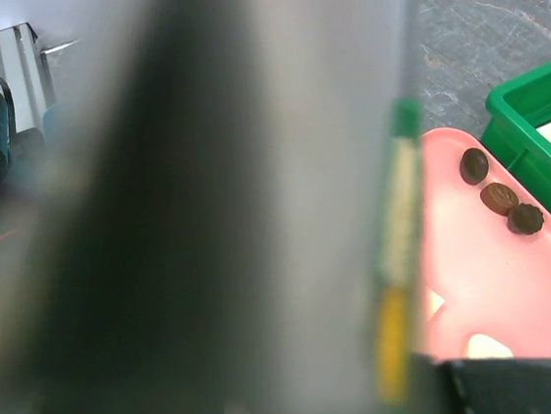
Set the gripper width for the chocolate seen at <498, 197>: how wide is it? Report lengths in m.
0.029 m
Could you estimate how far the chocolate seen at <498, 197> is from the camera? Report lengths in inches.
14.1 in
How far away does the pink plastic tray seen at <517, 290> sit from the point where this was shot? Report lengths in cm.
33.2 cm
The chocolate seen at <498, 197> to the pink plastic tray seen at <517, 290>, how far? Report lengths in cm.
8.8 cm
